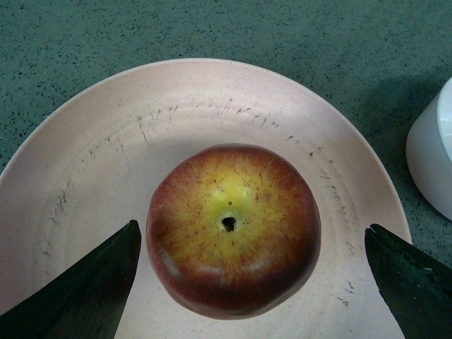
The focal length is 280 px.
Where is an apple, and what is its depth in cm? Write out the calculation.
Position in the image: (233, 227)
Edge pixels: (157, 276), (308, 186)
Size in the image = √((308 - 157)² + (276 - 186)²) = 176 px
Physical size ≈ 6.8 cm
Depth = focal length × physical size / size in the image = 280 × 6.8 / 176 = 10.8 cm
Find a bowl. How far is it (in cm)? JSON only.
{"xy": [433, 141], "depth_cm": 16.7}
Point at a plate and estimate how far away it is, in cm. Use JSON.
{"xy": [85, 174], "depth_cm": 17.0}
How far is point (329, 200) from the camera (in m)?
0.179
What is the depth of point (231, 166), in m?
0.109
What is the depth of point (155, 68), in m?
0.181
